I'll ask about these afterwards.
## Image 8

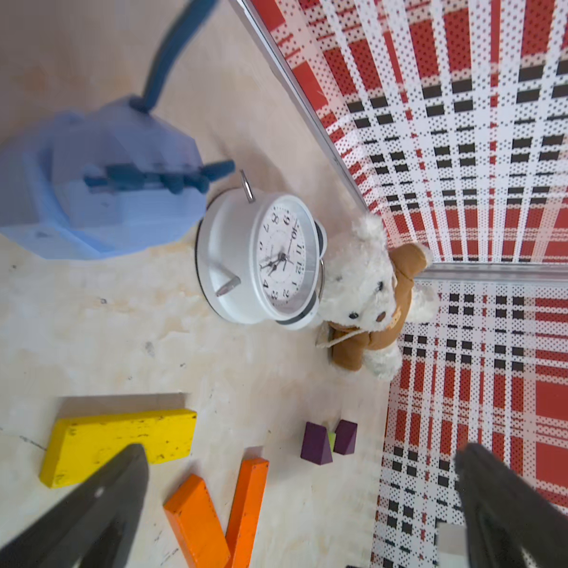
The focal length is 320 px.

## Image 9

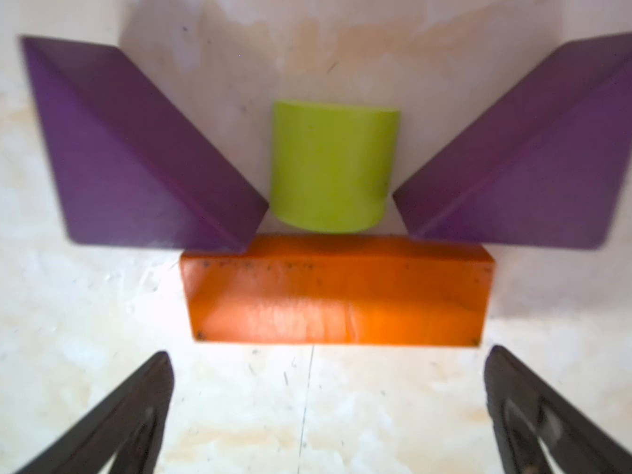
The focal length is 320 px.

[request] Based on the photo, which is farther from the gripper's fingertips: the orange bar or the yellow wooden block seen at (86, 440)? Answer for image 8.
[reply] The orange bar
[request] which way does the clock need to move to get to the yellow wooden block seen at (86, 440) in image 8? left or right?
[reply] Left
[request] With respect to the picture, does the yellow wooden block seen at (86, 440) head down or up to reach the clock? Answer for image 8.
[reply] Up
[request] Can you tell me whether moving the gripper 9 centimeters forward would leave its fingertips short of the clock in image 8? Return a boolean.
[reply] True
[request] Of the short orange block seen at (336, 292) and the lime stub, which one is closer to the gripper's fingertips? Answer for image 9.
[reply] The short orange block
